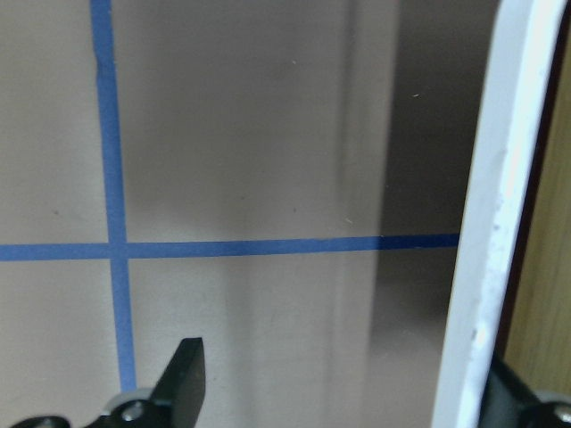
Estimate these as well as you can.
The depth of the point at [144, 278] is 26.9 cm.
The depth of the point at [293, 144] is 26.7 cm.
The depth of the point at [30, 322] is 26.3 cm.
The depth of the point at [240, 371] is 30.8 cm.
